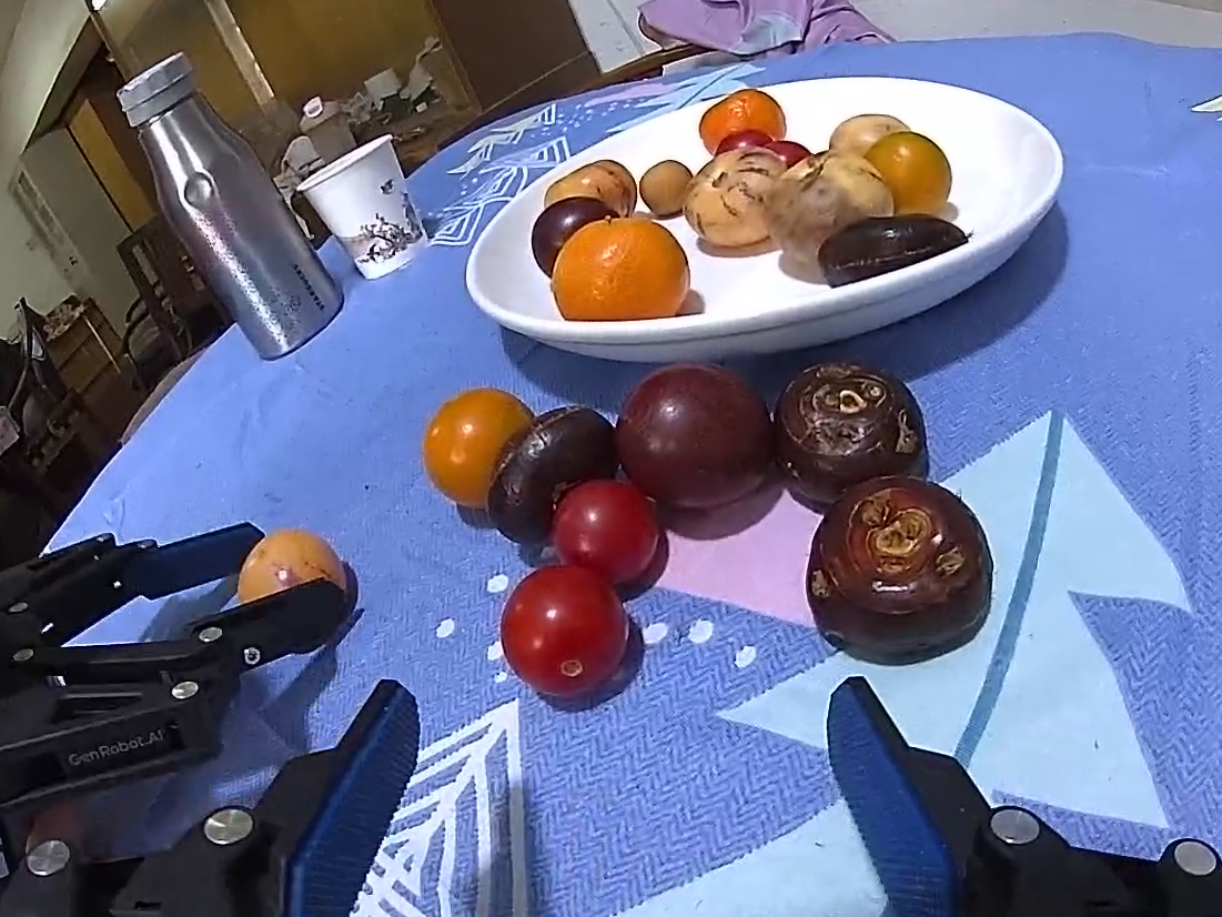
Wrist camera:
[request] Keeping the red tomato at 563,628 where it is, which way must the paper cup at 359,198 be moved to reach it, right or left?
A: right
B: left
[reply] A
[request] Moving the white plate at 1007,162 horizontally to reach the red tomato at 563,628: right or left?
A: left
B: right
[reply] A
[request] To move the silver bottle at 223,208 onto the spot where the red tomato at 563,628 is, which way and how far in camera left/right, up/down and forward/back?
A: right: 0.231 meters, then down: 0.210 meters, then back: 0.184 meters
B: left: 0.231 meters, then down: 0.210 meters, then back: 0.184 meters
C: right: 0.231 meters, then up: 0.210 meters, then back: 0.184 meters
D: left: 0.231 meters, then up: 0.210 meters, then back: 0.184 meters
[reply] A
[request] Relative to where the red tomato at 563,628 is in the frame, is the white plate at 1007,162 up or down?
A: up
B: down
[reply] A
